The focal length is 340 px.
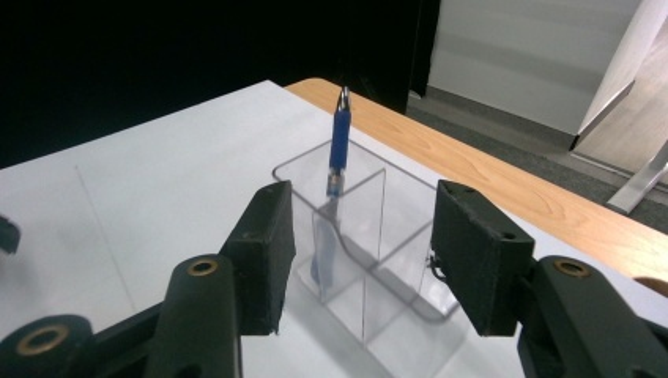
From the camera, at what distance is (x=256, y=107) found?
49.6 centimetres

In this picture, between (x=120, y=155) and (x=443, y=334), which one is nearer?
(x=443, y=334)

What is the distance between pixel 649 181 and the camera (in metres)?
1.23

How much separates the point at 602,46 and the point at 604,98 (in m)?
0.32

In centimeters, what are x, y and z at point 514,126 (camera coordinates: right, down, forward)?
(84.9, -28.9, 159.9)

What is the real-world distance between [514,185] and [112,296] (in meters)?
0.40

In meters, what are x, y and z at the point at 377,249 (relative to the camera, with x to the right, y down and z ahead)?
(0.034, 0.047, 0.266)

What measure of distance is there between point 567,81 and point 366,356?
155.3 centimetres

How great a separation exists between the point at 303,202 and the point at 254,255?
0.12m

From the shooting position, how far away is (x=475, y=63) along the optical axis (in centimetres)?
161.3

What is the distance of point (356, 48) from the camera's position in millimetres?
1337

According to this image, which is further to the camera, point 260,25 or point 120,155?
point 260,25

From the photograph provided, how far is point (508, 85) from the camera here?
5.062 ft

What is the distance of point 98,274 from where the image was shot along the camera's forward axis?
0.28 meters

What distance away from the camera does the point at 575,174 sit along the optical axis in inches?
53.85

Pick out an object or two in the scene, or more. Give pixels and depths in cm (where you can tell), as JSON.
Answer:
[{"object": "organizer", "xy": [371, 260]}, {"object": "blue pen", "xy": [339, 158], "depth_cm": 23.1}]

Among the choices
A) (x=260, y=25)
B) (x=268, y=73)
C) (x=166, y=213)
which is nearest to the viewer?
(x=166, y=213)

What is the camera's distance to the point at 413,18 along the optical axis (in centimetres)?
116.2
